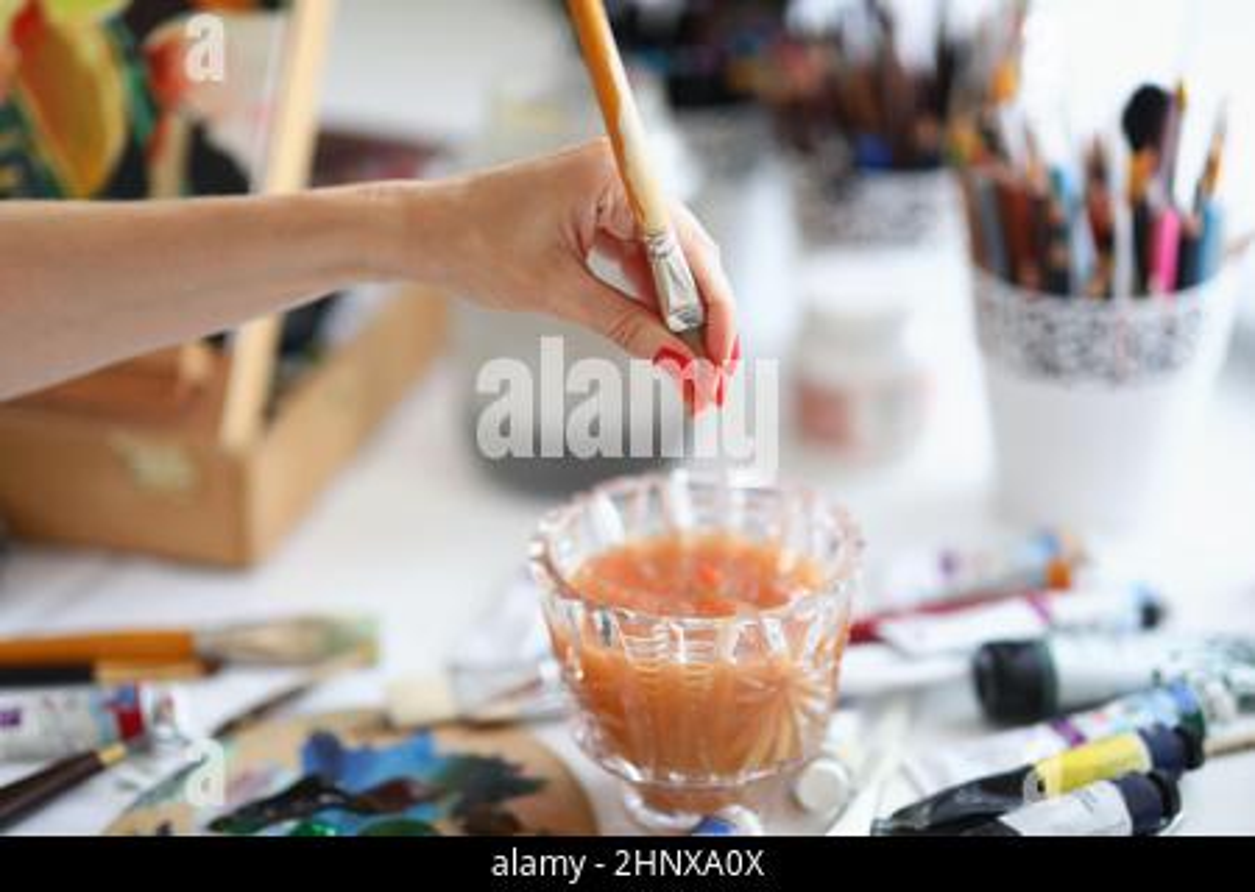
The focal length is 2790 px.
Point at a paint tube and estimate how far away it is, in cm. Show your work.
Location: (1047, 781)
Opposite edges: (874, 832), (1200, 737)
Span in pixels = √((1200 − 874)² + (832 − 737)²) = 340 px
True span ≈ 11.5 cm
Distance from the camera = focal length × true span ÷ span in pixels = 2790 × 11.5 ÷ 340 = 94.4 cm
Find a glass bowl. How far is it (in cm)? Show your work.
Location: (698, 667)
Opposite edges: (690, 826), (701, 478)
Span in pixels = √((701 − 690)² + (826 − 478)²) = 348 px
True span ≈ 11.7 cm
Distance from the camera = focal length × true span ÷ span in pixels = 2790 × 11.7 ÷ 348 = 93.8 cm
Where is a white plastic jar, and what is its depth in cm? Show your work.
Location: (860, 374)
Opposite edges: (852, 282), (871, 464)
Span in pixels = √((871 − 852)² + (464 − 282)²) = 183 px
True span ≈ 7.8 cm
Distance from the camera = focal length × true span ÷ span in pixels = 2790 × 7.8 ÷ 183 = 118.9 cm
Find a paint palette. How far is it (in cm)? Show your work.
Location: (369, 784)
Opposite edges: (112, 829), (575, 784)
Span in pixels = √((575 − 112)² + (829 − 784)²) = 465 px
True span ≈ 16.4 cm
Distance from the camera = focal length × true span ÷ span in pixels = 2790 × 16.4 ÷ 465 = 98.4 cm
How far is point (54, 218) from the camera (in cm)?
89.9
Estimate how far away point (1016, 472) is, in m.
1.145
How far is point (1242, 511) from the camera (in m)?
1.152
